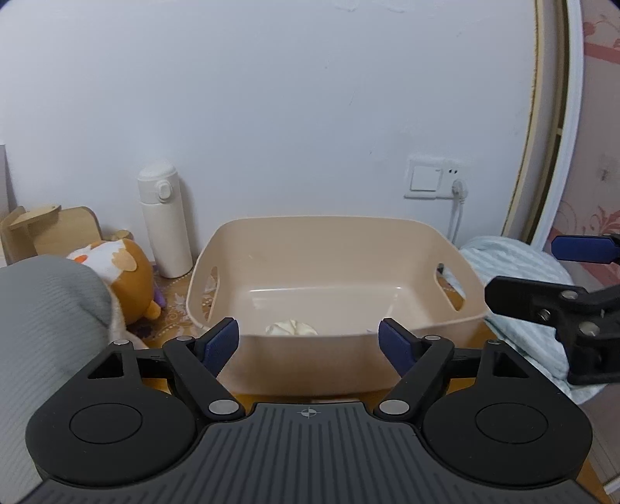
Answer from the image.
- What's the z-distance of the white flask at (164, 221) from the camera, in cm?
- 39.1 cm
- Is it the case that the beige plastic bin at (333, 233) is closer to the camera than the wall socket at (434, 180)? (Y/N)
- Y
- what depth is the orange plush toy at (124, 275) at
[cm]
- 30.8 cm
- Which is the more distant of point (338, 427) and point (293, 304)?
- point (293, 304)
- Do you think point (418, 43) or point (221, 345) is closer to the camera?
- point (221, 345)
